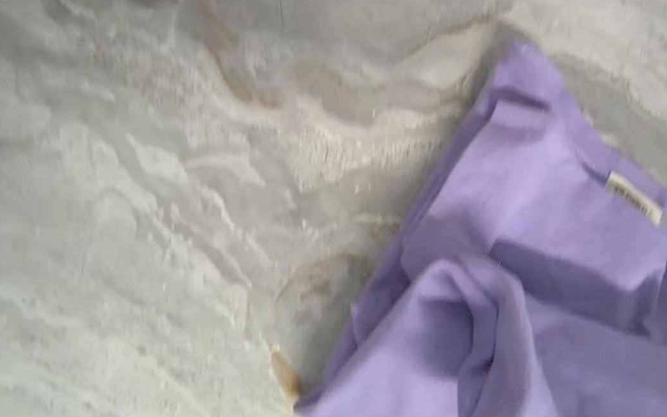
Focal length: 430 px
the point at 577,237 depth from viewpoint	0.232m
the point at 400,251 range from camera	0.222m
dist the point at 400,251 to the point at 572,264	0.104m
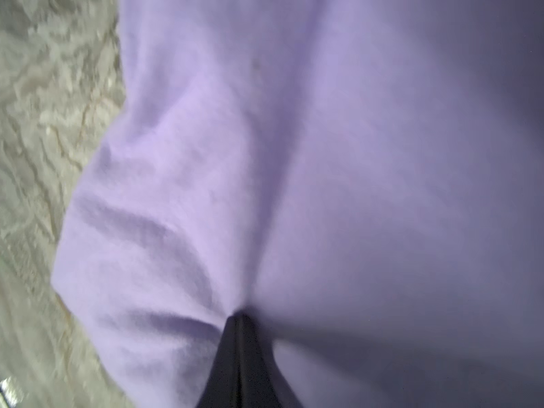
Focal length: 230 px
the point at 6,325 depth from viewpoint	0.181m
the point at 179,389 range from camera	0.103m
dist the point at 6,325 to the point at 179,389	0.218m
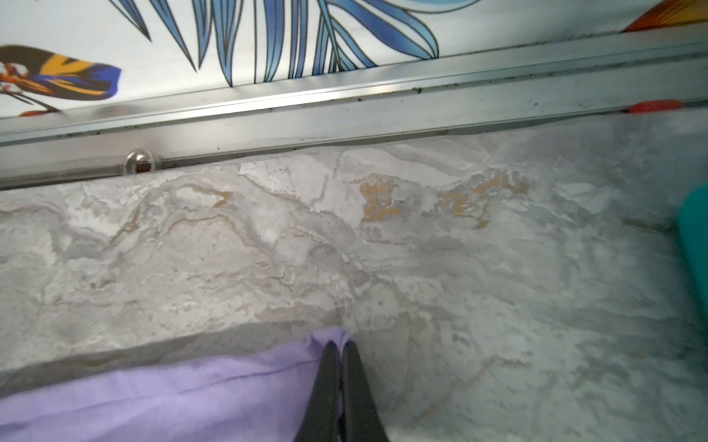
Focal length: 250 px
the point at 167,428 depth from viewpoint	0.097m
the point at 264,404 range from camera	0.096m
dist the point at 251,204 to the point at 135,302	0.067m
